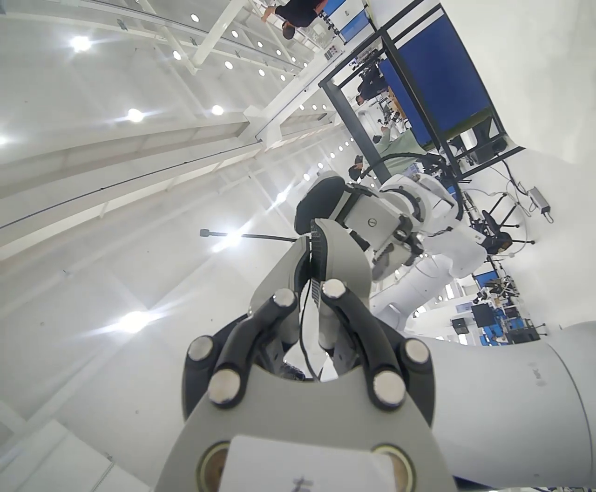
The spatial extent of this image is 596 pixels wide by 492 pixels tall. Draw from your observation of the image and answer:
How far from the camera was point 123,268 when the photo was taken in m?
3.374

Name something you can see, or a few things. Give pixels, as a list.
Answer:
- zip tie (252, 235)

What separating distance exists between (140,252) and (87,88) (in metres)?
2.641

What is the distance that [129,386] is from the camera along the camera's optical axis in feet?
10.139

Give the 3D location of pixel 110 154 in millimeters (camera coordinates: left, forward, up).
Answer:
(3190, 3367, 1287)

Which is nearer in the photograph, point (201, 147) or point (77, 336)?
point (77, 336)

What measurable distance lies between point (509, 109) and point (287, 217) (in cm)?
514.0

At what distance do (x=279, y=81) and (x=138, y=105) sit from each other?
395.1 centimetres

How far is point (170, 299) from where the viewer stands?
12.025 feet

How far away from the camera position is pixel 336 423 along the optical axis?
0.174 ft

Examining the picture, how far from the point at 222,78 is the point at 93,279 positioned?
479.1cm

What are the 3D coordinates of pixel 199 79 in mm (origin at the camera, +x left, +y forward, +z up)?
(2289, 4539, 3288)

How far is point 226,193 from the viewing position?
4.788 meters

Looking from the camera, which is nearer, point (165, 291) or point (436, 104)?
point (436, 104)

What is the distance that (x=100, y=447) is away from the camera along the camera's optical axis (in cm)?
266.4

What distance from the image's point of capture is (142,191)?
364.4 cm

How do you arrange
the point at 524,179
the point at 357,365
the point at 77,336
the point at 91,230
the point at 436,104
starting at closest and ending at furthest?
the point at 357,365 < the point at 436,104 < the point at 524,179 < the point at 77,336 < the point at 91,230

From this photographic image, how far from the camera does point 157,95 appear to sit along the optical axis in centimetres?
375.4
